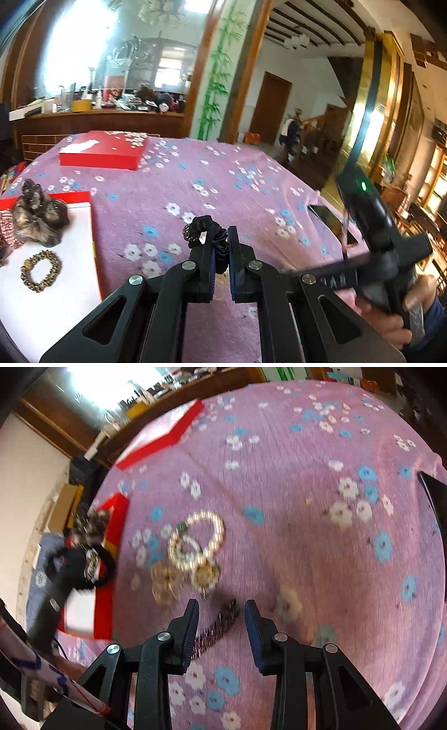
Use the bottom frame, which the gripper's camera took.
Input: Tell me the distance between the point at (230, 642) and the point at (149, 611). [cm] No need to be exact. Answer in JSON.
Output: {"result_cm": 10}
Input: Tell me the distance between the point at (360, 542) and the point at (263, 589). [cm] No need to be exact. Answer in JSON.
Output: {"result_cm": 10}
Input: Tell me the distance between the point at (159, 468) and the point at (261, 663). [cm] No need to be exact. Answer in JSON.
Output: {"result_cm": 35}
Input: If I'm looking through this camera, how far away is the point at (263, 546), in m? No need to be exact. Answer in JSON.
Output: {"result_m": 0.15}
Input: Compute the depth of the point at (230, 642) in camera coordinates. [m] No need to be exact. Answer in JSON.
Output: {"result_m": 0.13}
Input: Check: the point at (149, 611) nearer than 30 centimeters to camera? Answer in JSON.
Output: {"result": true}
